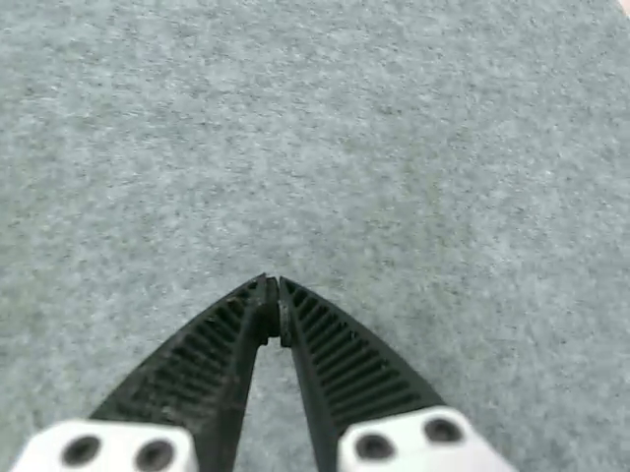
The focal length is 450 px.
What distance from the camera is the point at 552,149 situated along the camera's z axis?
0.245m

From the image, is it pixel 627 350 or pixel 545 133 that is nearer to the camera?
pixel 627 350

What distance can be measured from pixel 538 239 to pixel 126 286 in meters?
0.190

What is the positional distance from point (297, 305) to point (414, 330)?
8.3 centimetres

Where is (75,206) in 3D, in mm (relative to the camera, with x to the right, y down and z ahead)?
(-94, -9, 181)

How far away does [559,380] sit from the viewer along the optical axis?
0.195m

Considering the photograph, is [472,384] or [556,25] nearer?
[472,384]

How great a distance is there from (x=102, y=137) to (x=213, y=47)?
0.072m

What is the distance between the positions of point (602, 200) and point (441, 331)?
0.123 metres

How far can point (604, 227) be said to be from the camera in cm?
23.0

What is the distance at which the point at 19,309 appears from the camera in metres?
0.163

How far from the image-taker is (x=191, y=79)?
21.5 centimetres

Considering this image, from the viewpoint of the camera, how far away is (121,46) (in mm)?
214

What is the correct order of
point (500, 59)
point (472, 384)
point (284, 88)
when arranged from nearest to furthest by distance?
point (472, 384) < point (284, 88) < point (500, 59)

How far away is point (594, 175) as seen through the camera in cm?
24.3

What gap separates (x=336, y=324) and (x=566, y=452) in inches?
5.61

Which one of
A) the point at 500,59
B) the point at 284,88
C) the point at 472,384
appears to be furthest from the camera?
the point at 500,59

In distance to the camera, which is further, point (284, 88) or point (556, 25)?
point (556, 25)

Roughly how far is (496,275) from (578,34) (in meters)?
0.185

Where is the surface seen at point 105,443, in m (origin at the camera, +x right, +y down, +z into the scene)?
(-0.033, 0.034, 0.072)

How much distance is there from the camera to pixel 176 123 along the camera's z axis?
8.05 inches

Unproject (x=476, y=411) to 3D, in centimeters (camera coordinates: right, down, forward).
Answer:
(6.9, 7.4, 18.4)

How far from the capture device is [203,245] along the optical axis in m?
0.185
